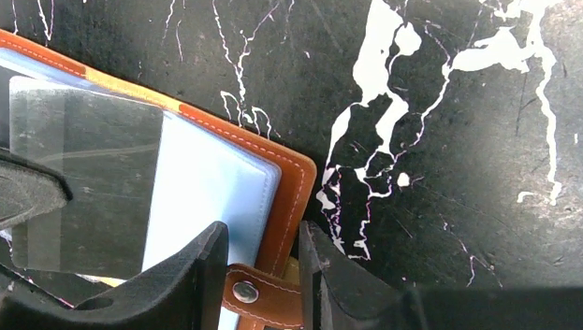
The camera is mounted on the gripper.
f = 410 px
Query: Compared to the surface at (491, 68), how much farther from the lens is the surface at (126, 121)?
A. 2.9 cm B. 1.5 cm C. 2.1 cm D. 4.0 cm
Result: D
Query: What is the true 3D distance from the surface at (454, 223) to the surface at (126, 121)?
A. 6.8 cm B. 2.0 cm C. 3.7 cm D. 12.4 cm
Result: D
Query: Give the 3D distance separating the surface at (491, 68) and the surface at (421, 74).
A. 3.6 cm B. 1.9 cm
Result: B
